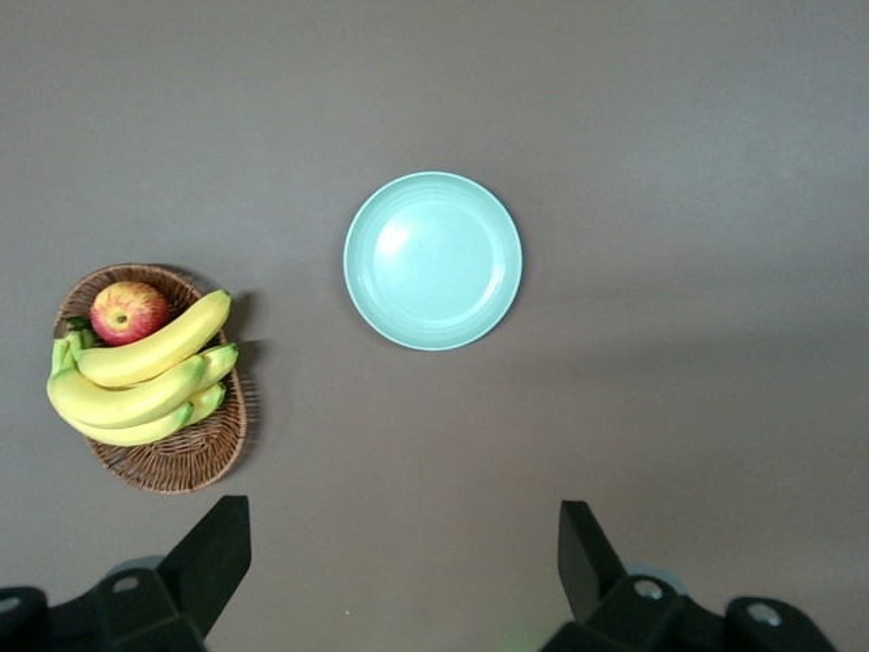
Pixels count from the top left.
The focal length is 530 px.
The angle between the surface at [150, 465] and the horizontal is 29°.
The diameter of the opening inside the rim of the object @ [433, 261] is 7.3 inches.
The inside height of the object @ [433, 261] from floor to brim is 0.7 inches.
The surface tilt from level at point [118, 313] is 8°.
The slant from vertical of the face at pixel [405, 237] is 89°.
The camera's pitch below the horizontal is 81°.
